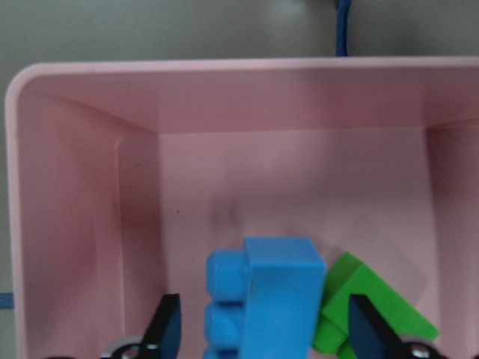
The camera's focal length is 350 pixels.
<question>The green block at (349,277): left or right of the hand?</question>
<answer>Right</answer>
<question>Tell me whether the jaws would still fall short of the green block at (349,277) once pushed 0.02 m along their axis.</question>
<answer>Yes</answer>
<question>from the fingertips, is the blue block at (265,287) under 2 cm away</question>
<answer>Yes</answer>
